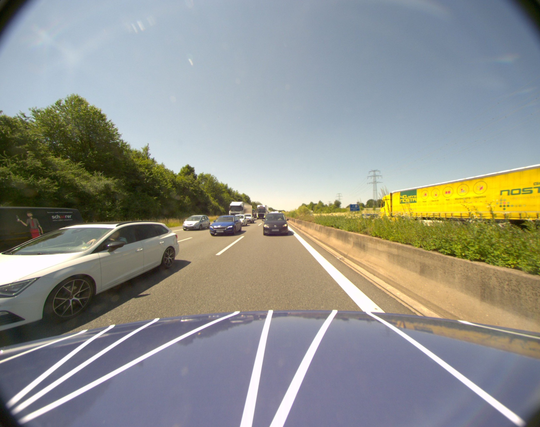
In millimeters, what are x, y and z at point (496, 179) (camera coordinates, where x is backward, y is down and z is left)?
(-11816, -2260, -14059)

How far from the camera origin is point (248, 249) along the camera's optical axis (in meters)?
9.03

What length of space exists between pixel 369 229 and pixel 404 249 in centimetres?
239

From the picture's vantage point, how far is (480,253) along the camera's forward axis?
105 inches

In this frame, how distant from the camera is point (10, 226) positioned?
18.9ft

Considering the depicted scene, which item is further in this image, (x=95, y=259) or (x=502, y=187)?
(x=502, y=187)

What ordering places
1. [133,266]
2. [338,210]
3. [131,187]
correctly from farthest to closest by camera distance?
1. [338,210]
2. [131,187]
3. [133,266]

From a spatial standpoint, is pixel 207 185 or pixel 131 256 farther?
pixel 207 185

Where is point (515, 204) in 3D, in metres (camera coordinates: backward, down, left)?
(-10.92, -0.65, -14.05)

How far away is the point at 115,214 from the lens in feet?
60.4

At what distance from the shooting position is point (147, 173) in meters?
27.2

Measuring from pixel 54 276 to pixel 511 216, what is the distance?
62.8 ft

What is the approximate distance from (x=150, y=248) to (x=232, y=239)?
26.5 ft

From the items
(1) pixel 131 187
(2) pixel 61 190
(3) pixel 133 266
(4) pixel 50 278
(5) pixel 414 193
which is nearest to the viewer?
(4) pixel 50 278

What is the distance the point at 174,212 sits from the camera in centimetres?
3321

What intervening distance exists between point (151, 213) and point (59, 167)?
377 inches

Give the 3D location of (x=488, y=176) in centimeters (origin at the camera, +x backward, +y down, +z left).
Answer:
(-1230, -253, -1407)

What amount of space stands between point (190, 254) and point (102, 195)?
15.8m

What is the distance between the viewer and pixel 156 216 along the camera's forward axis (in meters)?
28.6

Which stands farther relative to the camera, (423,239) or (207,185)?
(207,185)

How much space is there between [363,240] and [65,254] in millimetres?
7643

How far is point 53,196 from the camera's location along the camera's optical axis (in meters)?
14.1

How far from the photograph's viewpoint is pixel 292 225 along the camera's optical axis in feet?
84.4
